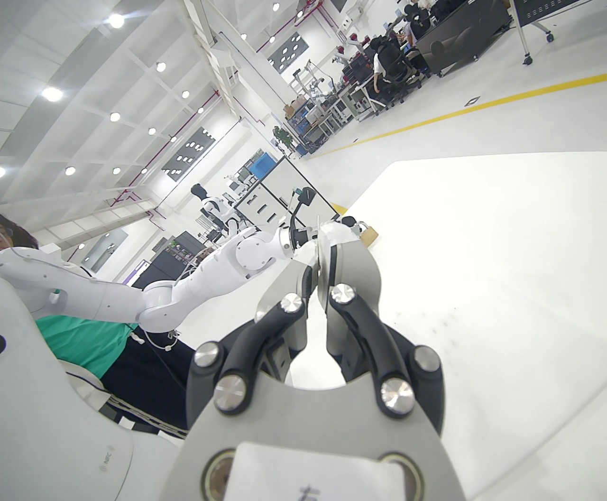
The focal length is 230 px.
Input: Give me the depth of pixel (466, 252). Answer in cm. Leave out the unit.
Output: 34.4
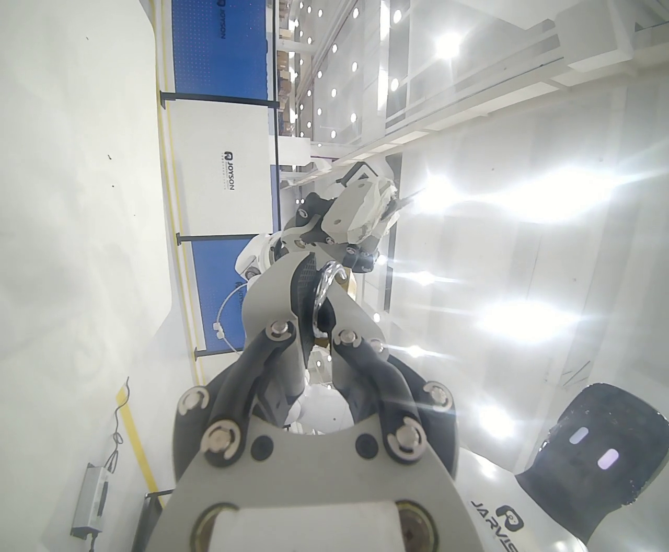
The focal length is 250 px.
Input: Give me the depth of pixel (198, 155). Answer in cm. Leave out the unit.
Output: 257.4
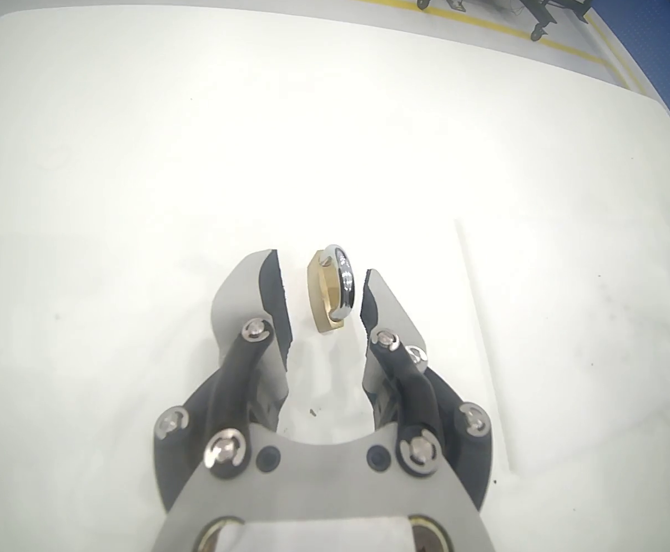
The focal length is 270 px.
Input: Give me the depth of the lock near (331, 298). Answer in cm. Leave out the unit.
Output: 14.4
